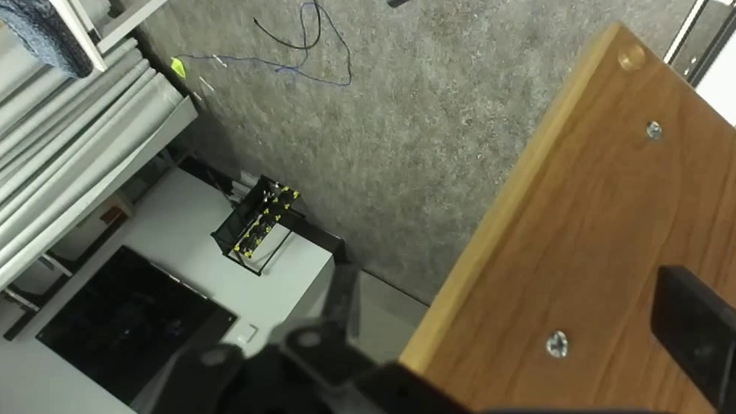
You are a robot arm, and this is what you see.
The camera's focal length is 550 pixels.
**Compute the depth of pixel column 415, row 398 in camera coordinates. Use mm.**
89

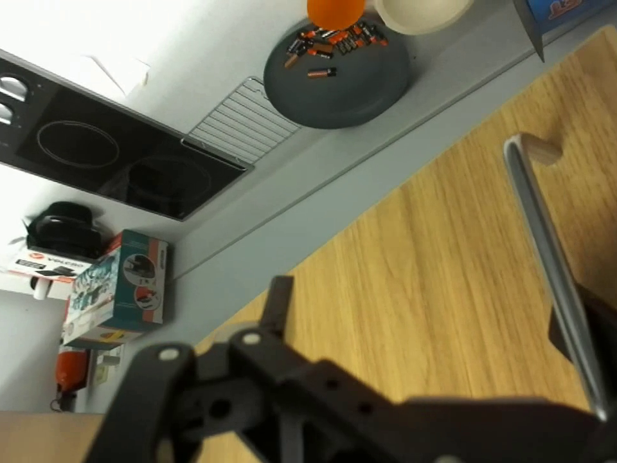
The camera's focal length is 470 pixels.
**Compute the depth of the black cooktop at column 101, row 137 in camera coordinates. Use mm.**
957

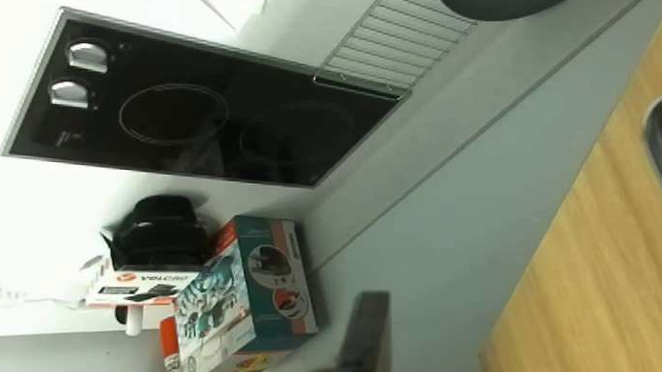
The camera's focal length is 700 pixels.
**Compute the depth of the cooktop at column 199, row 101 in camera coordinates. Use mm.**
1041

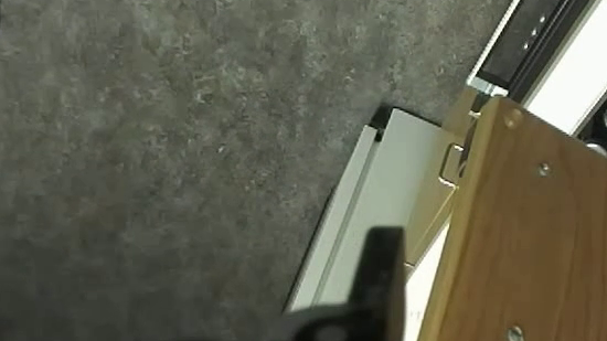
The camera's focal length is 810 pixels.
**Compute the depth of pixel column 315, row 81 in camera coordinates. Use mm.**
2532

